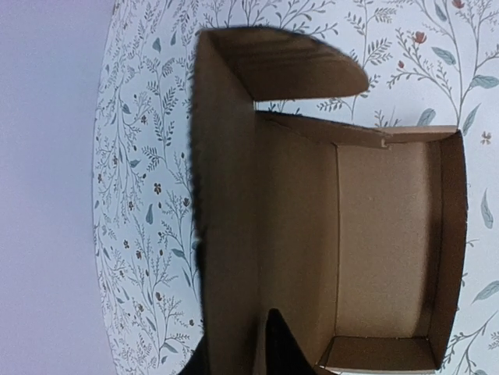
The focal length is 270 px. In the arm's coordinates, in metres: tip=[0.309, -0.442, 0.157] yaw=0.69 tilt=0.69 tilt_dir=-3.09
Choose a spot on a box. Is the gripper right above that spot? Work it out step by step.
Box: at (331, 223)
Spot straight below the gripper: (291, 285)
Error right in the image ≈ -0.001 m
Error up in the image ≈ 0.020 m
Image right, in the arm's axes = (cos(yaw), sin(yaw)) = (cos(0.69), sin(0.69)) = (0.771, 0.637)
Image up, in the arm's axes = (-sin(yaw), cos(yaw)) = (-0.637, 0.771)
Move = error right × image right + error up × image up = -0.001 × (0.771, 0.637) + 0.020 × (-0.637, 0.771) = (-0.014, 0.015) m
Goal = tip + move = (0.309, -0.442) + (-0.014, 0.015) = (0.295, -0.427) m
Length of the move = √((-0.014)² + 0.015²) = 0.021 m
Lined up (within 0.02 m)? 0.021 ≥ 0.02, so no
